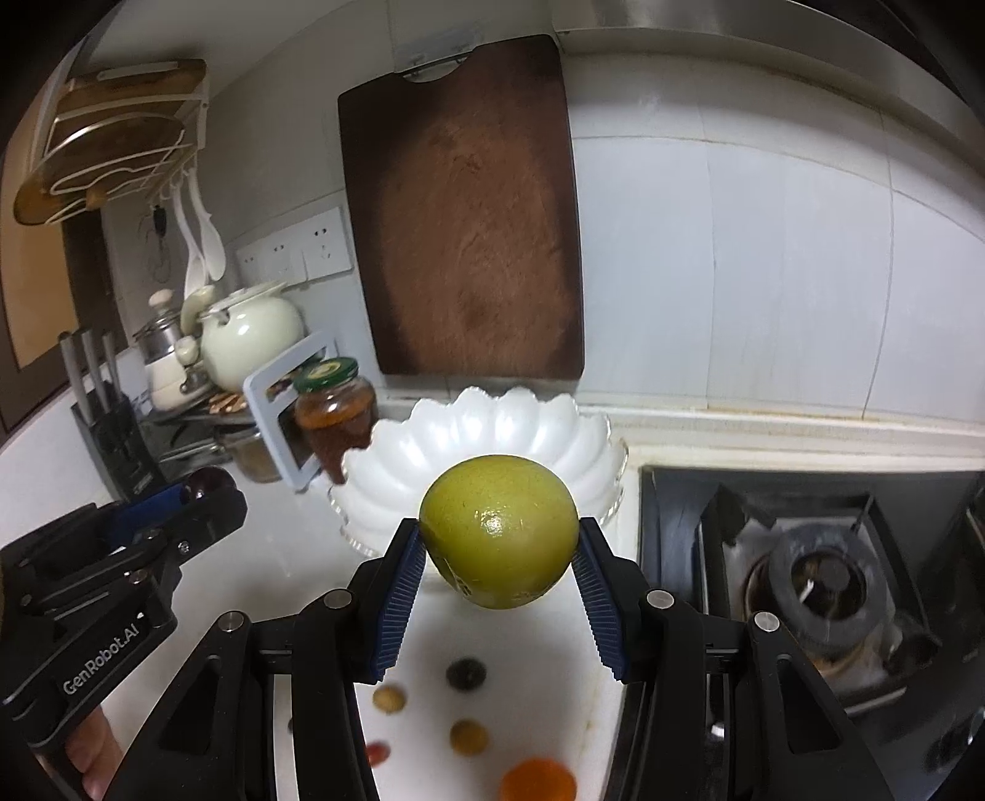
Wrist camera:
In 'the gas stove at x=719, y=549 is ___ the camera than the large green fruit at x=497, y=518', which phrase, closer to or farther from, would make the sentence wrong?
Closer to.
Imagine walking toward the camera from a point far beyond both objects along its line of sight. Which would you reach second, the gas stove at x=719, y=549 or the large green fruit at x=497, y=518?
The large green fruit.
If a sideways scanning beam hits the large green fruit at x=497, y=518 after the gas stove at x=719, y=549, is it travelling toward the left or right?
Left.
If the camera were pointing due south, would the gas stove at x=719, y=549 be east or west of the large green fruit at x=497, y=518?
West.
